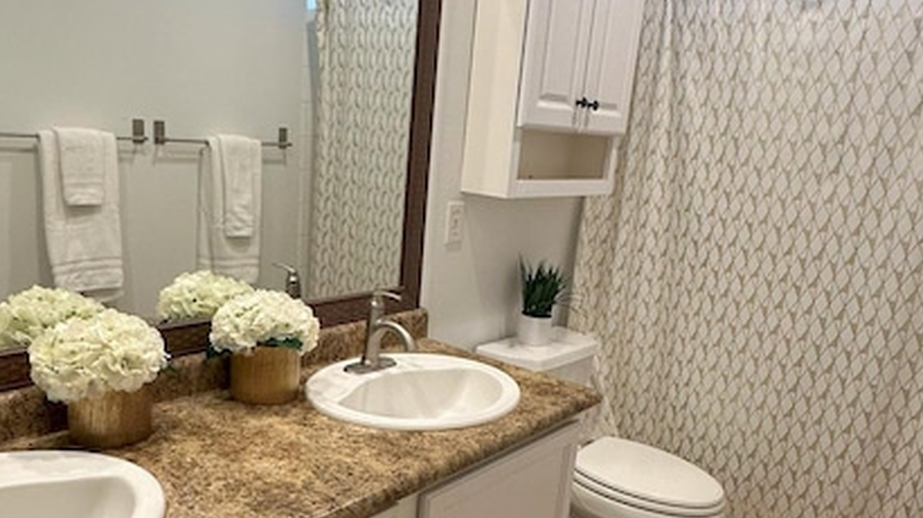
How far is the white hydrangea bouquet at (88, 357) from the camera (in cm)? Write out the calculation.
Opposite edges: (29, 370), (165, 343)
True size ~ 21.1 cm
Size in pixels = sqrt((165 - 29)**2 + (370 - 343)**2) = 139 px
Focal length ~ 740 px
Distance from the camera = focal length * true size / size in pixels = 740 * 21.1 / 139 = 112.3 cm
